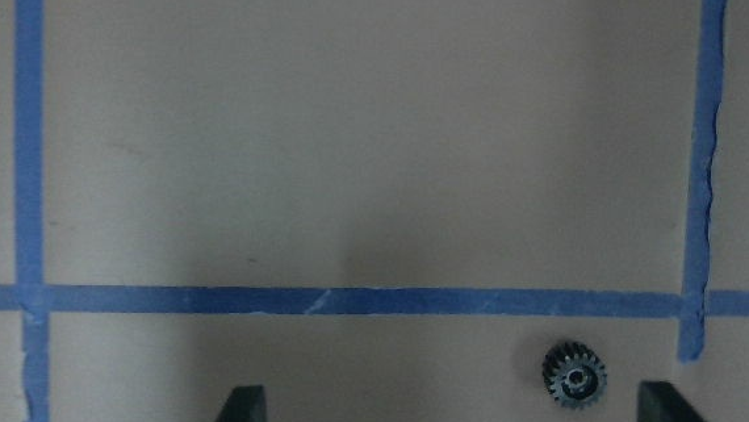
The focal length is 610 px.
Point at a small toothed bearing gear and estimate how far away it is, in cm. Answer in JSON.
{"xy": [573, 370], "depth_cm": 22.3}
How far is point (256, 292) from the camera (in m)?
0.224
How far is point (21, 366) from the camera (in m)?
0.224
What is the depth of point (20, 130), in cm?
21.7
